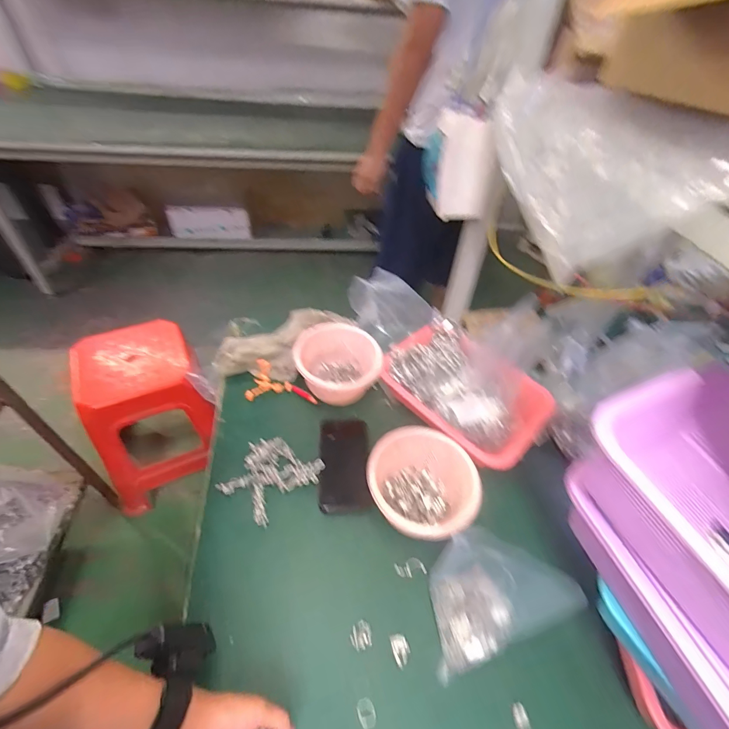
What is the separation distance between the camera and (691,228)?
0.28m

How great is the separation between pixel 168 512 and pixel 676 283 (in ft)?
6.16

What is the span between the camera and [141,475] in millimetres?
1096

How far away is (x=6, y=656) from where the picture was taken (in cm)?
26.2

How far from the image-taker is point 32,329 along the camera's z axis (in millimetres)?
1506

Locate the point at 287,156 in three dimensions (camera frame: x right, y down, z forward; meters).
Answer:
(-0.288, -0.772, 1.400)

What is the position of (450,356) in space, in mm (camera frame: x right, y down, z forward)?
(150, -15, 659)

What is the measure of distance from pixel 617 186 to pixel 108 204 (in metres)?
2.39

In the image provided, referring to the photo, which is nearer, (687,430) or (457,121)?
(687,430)

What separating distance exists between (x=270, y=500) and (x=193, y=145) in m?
1.30

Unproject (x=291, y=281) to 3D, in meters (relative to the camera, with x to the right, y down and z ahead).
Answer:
(-0.416, -0.476, 2.155)

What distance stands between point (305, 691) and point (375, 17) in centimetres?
184.7

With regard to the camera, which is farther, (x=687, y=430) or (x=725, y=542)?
(x=687, y=430)

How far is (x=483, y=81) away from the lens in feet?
1.67

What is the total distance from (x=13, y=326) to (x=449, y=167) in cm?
180.3

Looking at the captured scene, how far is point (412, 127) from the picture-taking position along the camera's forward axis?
1.17 meters

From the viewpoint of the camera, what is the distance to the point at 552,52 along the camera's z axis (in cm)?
45.4

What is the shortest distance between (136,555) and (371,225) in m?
1.90

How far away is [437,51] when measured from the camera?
0.97 metres

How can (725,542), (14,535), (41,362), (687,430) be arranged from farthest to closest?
(41,362), (14,535), (687,430), (725,542)

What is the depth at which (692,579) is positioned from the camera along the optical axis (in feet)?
1.00

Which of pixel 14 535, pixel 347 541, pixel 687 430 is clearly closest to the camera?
pixel 687 430

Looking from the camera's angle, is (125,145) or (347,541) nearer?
(347,541)
